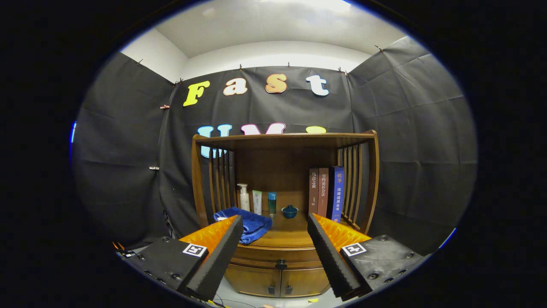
Is the wooden cabinet near 282,239 nearer to the camera than the teal bottle near 272,204, or the other way round?
The wooden cabinet.
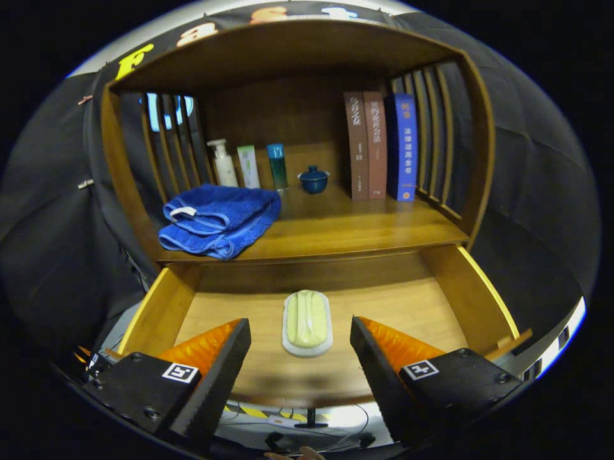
Is the spot at pixel 293,181 nearer to the camera than the countertop near 359,230, or the other way round?
The countertop near 359,230.
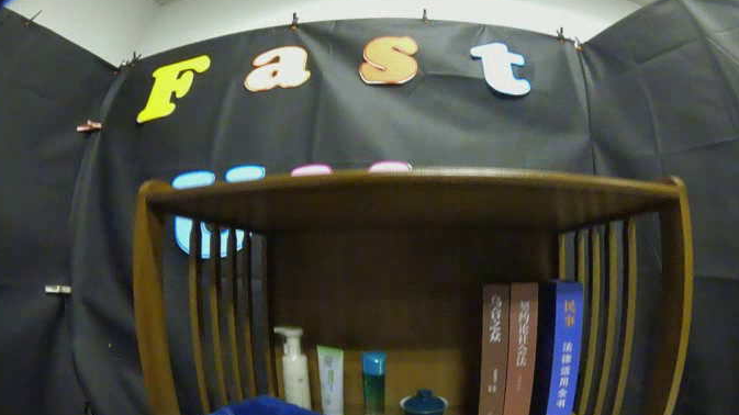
Is the spot at pixel 272,199 nearer to the camera than the small blue-topped vase near 424,412, or the other way round?
The spot at pixel 272,199.
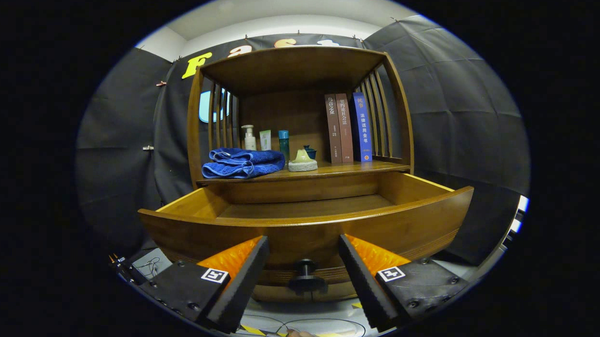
Is the table near 358,168 nearer to the camera than the books near 348,128, or the other way round?
The table.
